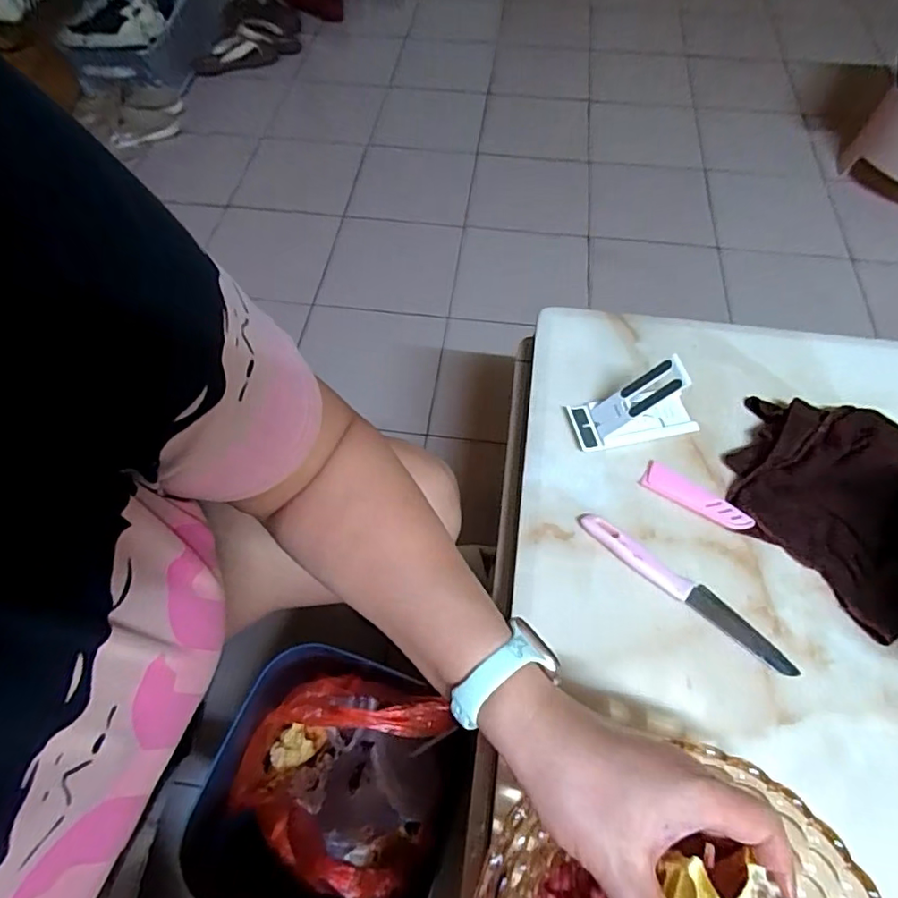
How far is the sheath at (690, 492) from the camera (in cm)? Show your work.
Edges: (645, 470), (750, 529)
True span parallel to the image plane ≈ 10.9 cm
Span in the image = √((750 − 645)² + (529 − 470)²) = 120 px
Focal length ≈ 550 px
Depth = focal length × true span / span in the image = 550 × 10.9 / 120 = 50.0 cm
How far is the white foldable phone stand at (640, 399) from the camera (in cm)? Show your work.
Edges: (574, 436), (690, 379)
True span parallel to the image plane ≈ 11.9 cm
Span in the image = √((690 − 574)² + (436 − 379)²) = 129 px
Depth = focal length × true span / span in the image = 550 × 11.9 / 129 = 50.7 cm
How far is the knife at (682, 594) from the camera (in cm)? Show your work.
Edges: (579, 515), (800, 671)
True span parallel to the image plane ≈ 22.3 cm
Span in the image = √((800 − 579)² + (671 − 515)²) = 271 px
Depth = focal length × true span / span in the image = 550 × 22.3 / 271 = 45.3 cm
